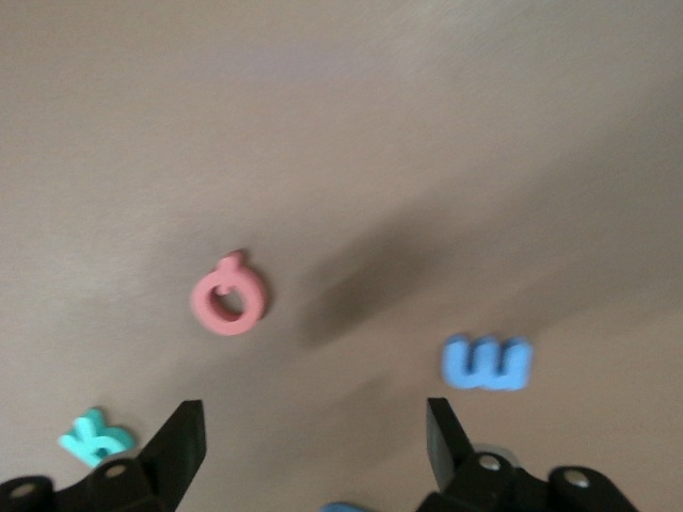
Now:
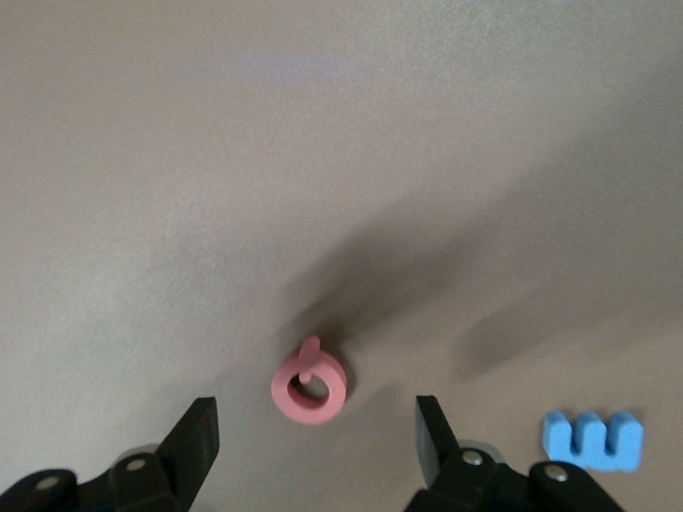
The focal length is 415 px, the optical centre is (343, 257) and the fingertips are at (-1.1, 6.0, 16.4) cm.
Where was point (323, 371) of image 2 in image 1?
[243, 286]
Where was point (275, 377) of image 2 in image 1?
[197, 288]
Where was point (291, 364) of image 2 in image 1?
[213, 276]
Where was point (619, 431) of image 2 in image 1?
[511, 353]
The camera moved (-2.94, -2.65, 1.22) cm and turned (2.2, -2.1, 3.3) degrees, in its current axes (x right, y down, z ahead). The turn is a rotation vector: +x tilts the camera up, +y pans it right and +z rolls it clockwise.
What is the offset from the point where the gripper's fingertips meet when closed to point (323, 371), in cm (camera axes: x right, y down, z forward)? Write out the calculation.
Same point in image 1: (243, 286)
Lens distortion: small
With the camera's turn undone = (243, 286) rotated by (-2.2, 2.1, -3.3) degrees = (261, 307)
Shift in y = 307 − 371 = -64 px
Pixels from centre = 307 − 257 = 50 px
Depth = (focal length × move down − pixels from centre × move ahead) ÷ shift = (415 × (-2.65) − 50 × 1.22) ÷ (-64) = (-1099.75 − 61) ÷ (-64) = -1160.75 ÷ (-64) = 18.1 cm
Right of the camera = (x − centre x) × depth ÷ focal length = (323 − 343) × 18.1 ÷ 415 = -0.9 cm
Down from the camera = (y − centre y) × depth ÷ focal length = (371 − 257) × 18.1 ÷ 415 = 5.0 cm
Offset = (right, down, depth) − fingertips = (-0.9, 5.0, 18.1) − (-1.1, 6.0, 16.4) = (0.2, -1.0, 1.7) cm
Would the fingertips close on that exact spot? no
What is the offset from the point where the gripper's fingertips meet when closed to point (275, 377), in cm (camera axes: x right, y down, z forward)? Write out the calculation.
Same point in image 1: (197, 288)
Lens distortion: small
With the camera's turn undone = (197, 288) rotated by (-2.2, 2.1, -3.3) degrees = (216, 311)
Shift in y = 311 − 377 = -66 px
Pixels from centre = 311 − 257 = 54 px
Depth = (focal length × move down − pixels from centre × move ahead) ÷ shift = (415 × (-2.65) − 54 × 1.22) ÷ (-66) = (-1099.75 − 65.88) ÷ (-66) = -1165.63 ÷ (-66) = 17.7 cm
Right of the camera = (x − centre x) × depth ÷ focal length = (275 − 343) × 17.7 ÷ 415 = -2.9 cm
Down from the camera = (y − centre y) × depth ÷ focal length = (377 − 257) × 17.7 ÷ 415 = 5.1 cm
Offset = (right, down, depth) − fingertips = (-2.9, 5.1, 17.7) − (-1.1, 6.0, 16.4) = (-1.8, -0.9, 1.3) cm
Would the fingertips close on that exact spot? maybe
